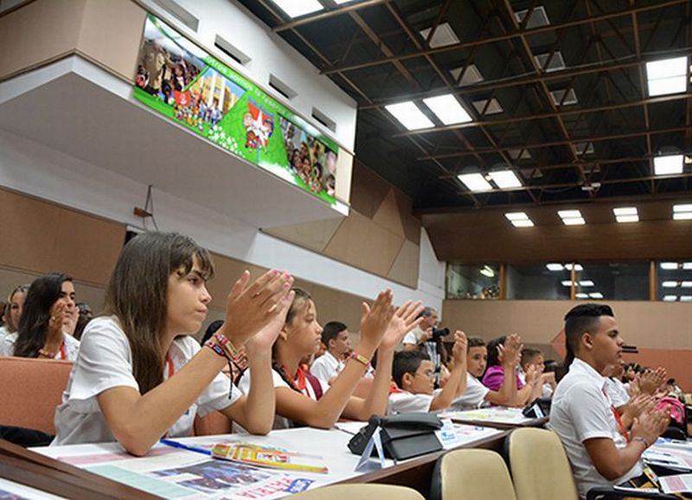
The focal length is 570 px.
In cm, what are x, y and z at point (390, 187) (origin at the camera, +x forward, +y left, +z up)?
(1097, -85, 120)

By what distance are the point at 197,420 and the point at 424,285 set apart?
10.3 m

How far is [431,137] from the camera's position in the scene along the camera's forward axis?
957cm

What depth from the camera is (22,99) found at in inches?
189

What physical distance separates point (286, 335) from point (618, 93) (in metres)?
7.61

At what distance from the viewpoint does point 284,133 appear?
6.47m

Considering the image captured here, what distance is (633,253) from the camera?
1121 cm

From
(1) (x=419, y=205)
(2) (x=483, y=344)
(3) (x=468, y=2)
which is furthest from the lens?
(1) (x=419, y=205)

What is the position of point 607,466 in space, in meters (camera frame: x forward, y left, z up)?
(2.38, -1.09, -0.90)

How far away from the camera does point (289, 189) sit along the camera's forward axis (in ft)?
21.9

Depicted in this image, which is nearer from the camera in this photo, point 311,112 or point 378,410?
point 378,410

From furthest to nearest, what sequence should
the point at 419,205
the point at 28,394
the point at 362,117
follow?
the point at 419,205, the point at 362,117, the point at 28,394

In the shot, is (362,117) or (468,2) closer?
(468,2)

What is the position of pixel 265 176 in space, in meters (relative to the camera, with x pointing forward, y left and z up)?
(6.30, 0.89, 0.81)

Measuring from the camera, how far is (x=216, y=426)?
82.6 inches

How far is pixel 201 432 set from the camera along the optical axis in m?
2.06

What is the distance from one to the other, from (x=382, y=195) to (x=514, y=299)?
3.79 meters

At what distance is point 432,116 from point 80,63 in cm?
483

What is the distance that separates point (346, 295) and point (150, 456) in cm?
846

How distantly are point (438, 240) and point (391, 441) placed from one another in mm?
11152

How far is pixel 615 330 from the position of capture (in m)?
2.88

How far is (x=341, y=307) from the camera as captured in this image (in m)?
9.60

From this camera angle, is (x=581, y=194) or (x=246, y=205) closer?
(x=246, y=205)
